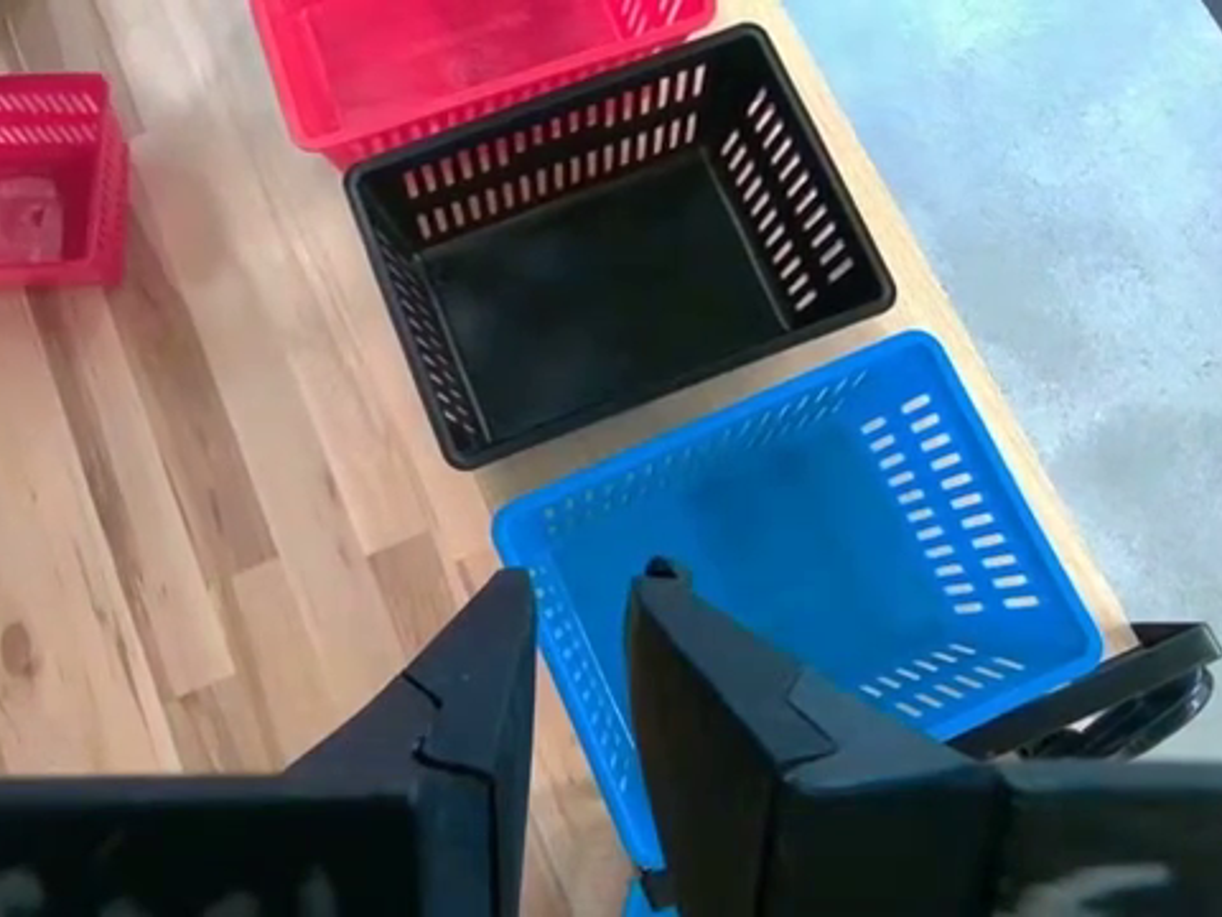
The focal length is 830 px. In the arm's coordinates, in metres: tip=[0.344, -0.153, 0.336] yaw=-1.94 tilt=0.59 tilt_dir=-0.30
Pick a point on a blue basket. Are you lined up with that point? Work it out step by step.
Blue basket: pixel (831, 505)
Going straight down, the gripper lands at: (549, 641)
Offset right in the image ≈ 0.103 m
Offset up in the image ≈ 0.047 m
Image right, in the arm's axes = (cos(yaw), sin(yaw)) = (cos(-1.94), sin(-1.94)) = (-0.361, -0.933)
Image up, in the arm's axes = (-sin(yaw), cos(yaw)) = (0.933, -0.361)
Move = offset right × image right + offset up × image up = 0.103 × (-0.361, -0.933) + 0.047 × (0.933, -0.361) = (0.007, -0.113) m
New position = tip + move = (0.344, -0.153) + (0.007, -0.113) = (0.351, -0.266) m
Length of the move = √(0.007² + (-0.113)²) = 0.113 m
Lined up (within 0.02 m)? 0.113 ≥ 0.02, so no
